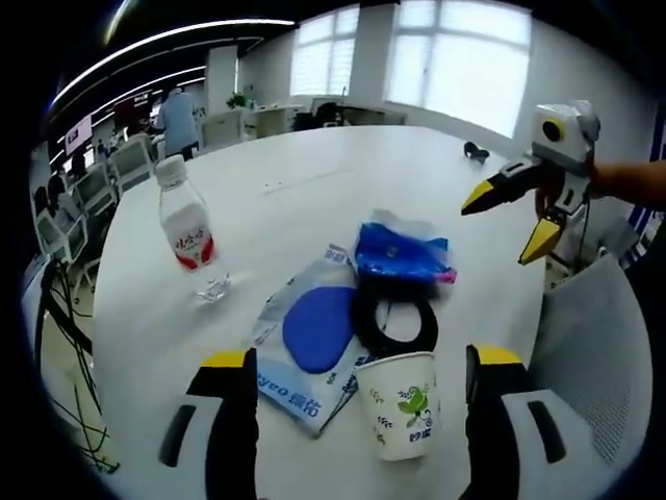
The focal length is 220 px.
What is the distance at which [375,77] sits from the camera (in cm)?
225.3

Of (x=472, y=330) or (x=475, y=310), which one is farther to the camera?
(x=475, y=310)

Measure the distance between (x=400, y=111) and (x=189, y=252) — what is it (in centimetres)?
291.1

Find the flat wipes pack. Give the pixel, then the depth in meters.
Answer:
(302, 339), 0.209 meters

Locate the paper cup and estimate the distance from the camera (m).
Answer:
(399, 404), 0.127 m

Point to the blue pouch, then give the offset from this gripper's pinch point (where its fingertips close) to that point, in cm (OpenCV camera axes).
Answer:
[400, 250], offset (6.0, -5.8, 15.2)

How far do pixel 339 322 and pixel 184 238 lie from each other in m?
0.183

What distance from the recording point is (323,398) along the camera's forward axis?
168 millimetres

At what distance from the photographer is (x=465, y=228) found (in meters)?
0.419

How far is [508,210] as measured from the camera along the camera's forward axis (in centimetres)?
53.4

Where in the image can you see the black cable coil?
(393, 323)

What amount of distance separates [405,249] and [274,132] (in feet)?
11.382

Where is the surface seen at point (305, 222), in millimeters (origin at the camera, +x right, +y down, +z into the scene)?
(-87, -60, 380)

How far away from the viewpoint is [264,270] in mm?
288

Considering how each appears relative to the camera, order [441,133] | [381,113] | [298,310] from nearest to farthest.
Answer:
[298,310] < [441,133] < [381,113]

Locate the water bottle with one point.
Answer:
(187, 234)

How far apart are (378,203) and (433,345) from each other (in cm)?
31.5

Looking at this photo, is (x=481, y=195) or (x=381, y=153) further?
(x=381, y=153)

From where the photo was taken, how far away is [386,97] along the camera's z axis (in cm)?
234.7

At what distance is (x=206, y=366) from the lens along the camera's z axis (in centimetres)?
7.6

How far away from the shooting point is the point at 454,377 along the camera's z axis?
7.69 inches

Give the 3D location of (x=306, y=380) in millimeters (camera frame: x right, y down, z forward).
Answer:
(-45, 117, 180)
